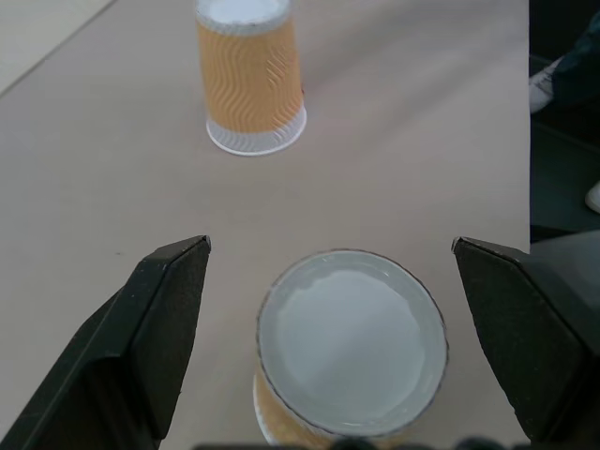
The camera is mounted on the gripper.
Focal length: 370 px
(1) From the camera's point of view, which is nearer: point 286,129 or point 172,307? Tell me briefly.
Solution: Point 172,307 is closest.
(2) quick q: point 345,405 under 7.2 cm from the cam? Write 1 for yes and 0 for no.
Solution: 0
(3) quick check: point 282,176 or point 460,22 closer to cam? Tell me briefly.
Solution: Point 282,176, it seems.
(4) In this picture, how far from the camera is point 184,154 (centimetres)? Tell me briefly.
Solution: 26.1 cm, roughly.
